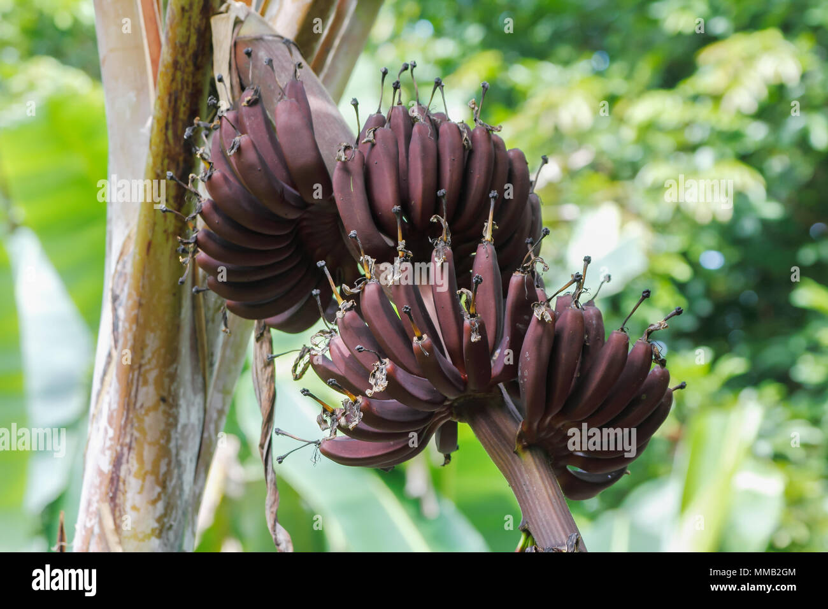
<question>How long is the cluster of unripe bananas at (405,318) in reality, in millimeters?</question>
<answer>About 523 mm</answer>
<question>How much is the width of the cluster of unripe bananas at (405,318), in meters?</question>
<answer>About 0.339 m</answer>
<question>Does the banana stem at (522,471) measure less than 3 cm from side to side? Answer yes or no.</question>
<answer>No</answer>
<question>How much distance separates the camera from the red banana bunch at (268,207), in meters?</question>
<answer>About 1.024 m</answer>
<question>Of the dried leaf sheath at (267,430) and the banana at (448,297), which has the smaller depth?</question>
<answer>The banana</answer>
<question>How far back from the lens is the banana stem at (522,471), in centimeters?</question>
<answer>About 93.0 cm</answer>
